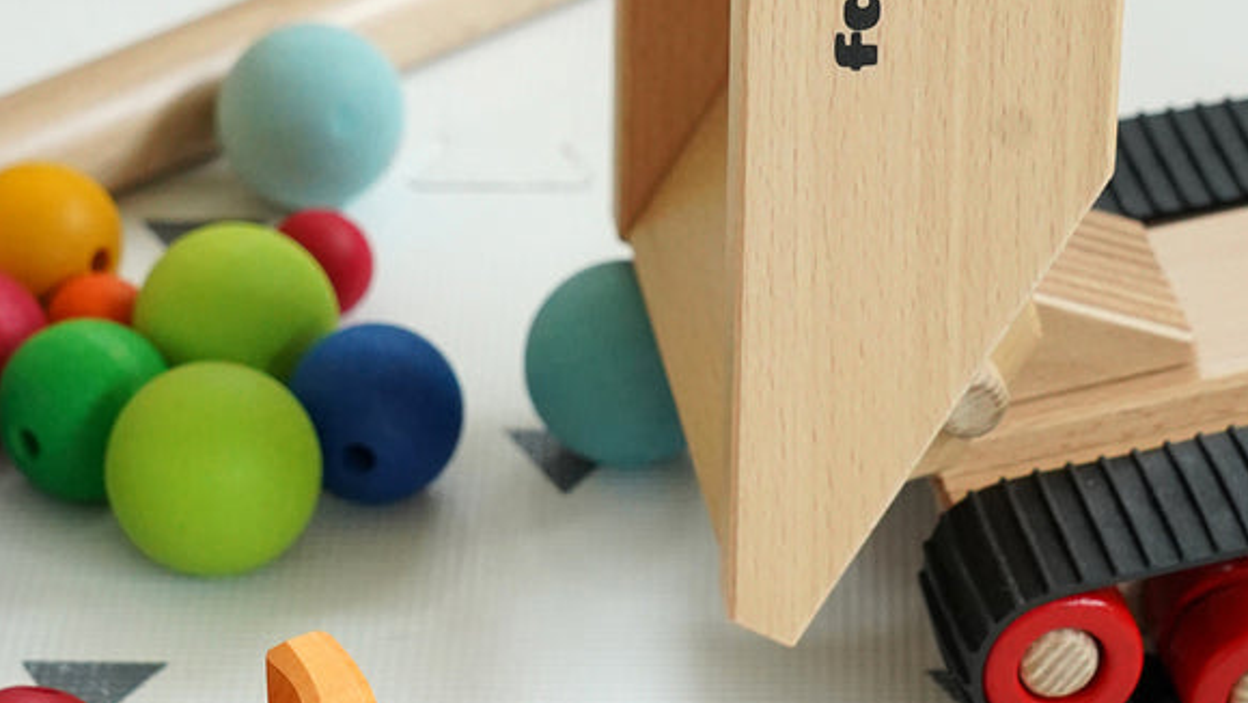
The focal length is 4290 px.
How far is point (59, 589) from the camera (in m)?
0.595
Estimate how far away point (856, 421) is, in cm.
51.9
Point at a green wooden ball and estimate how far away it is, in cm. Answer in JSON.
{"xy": [214, 469], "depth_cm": 57.6}
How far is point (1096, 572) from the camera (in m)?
0.540
